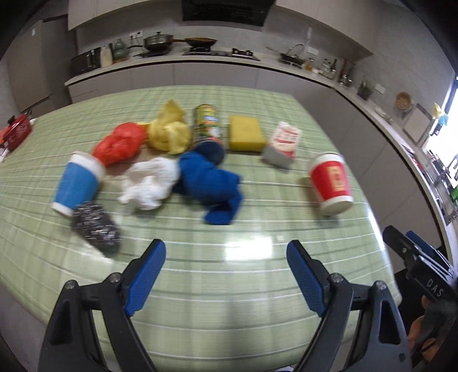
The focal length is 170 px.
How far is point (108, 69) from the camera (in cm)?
108.3
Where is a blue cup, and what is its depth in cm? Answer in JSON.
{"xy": [76, 183], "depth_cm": 16.3}
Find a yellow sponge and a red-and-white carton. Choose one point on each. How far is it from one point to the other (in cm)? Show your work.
Yellow sponge: at (246, 133), depth ≈ 29.4 cm
Red-and-white carton: at (283, 143), depth ≈ 28.1 cm
Offset in the image plane ≈ 6.7 cm
Depth offset = 29.4 - 28.1 = 1.3 cm
Straight-line distance = √(offset in the image plane² + depth offset²) = √(6.7² + 1.3²) = 6.8 cm
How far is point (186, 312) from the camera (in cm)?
14.6
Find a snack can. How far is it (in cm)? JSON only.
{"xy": [207, 126], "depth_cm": 25.1}
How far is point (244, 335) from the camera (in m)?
0.14
